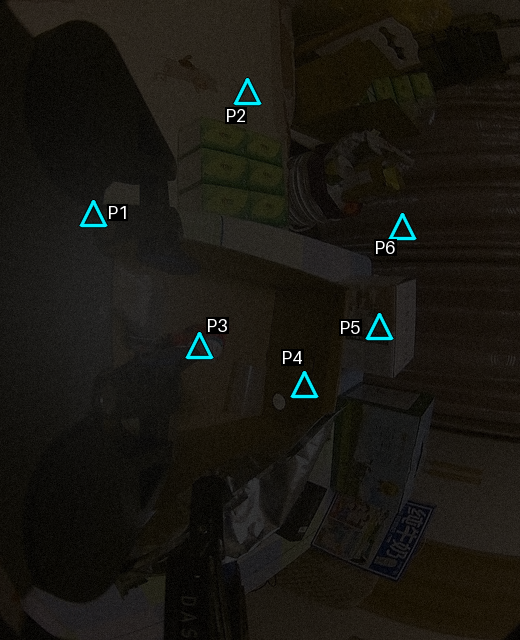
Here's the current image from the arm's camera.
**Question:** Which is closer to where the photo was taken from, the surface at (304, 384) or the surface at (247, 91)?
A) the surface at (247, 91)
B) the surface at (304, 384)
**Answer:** B

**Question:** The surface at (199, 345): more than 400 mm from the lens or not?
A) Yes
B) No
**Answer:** B

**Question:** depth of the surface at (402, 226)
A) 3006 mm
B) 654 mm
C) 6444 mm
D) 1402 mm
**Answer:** D

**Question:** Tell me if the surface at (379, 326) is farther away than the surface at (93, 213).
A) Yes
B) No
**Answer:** A

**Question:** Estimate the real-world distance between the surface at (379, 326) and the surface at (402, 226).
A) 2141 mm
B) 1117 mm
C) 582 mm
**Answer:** B

